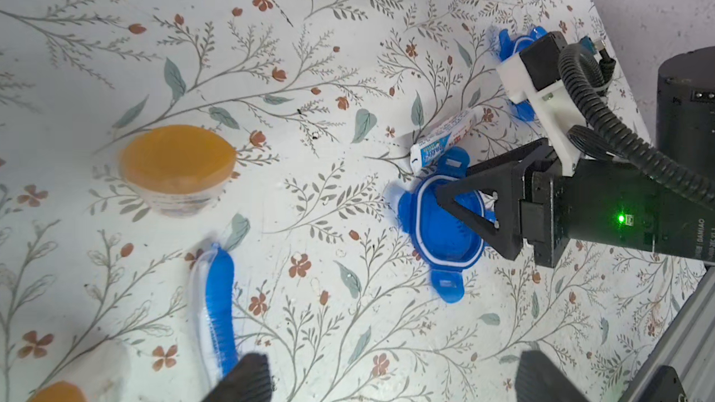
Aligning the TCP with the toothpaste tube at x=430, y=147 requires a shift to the right.
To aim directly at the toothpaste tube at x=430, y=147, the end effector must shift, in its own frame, down.
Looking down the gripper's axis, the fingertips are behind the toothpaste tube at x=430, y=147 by 0.25 m.
